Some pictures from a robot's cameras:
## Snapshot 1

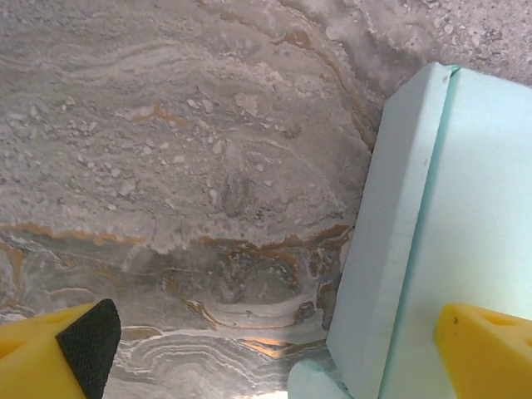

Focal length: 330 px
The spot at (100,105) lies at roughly 13 centimeters from the camera.
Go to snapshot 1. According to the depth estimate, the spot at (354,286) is 12 centimeters from the camera.
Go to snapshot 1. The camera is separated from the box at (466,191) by 10 centimeters.
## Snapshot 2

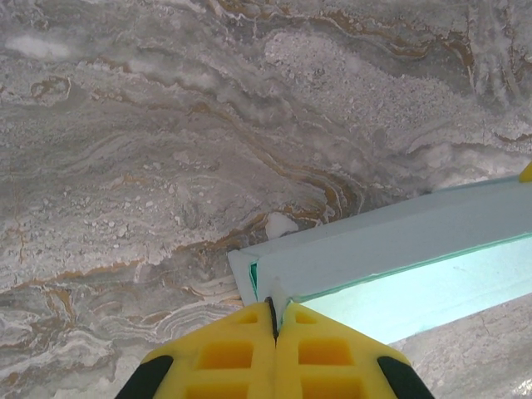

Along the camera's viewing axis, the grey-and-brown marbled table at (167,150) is 20 centimeters out.
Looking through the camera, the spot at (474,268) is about 11 centimeters away.
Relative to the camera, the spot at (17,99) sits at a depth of 19 centimeters.
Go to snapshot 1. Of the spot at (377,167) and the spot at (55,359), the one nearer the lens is the spot at (55,359).
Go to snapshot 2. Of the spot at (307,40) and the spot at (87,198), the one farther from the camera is the spot at (307,40).
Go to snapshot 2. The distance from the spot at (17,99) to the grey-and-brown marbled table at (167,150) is 9 centimeters.
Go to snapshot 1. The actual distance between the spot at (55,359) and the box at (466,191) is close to 11 centimeters.
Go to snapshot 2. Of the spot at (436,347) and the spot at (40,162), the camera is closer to the spot at (40,162).
